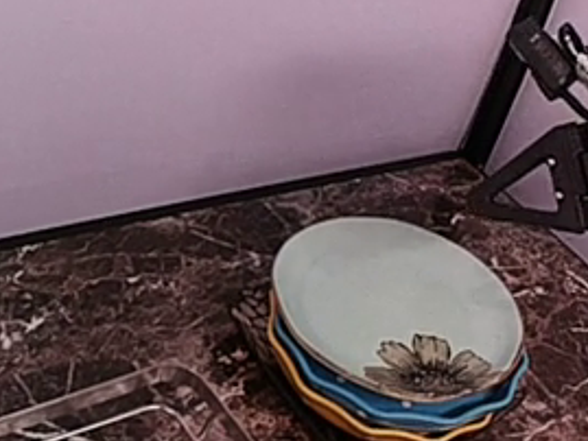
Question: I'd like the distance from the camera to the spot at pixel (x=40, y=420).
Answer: 467 mm

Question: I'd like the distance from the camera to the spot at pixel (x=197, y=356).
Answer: 554 mm

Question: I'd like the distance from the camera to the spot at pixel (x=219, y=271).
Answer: 639 mm

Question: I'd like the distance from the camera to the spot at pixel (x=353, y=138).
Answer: 832 mm

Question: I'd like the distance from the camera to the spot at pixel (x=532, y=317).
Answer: 706 mm

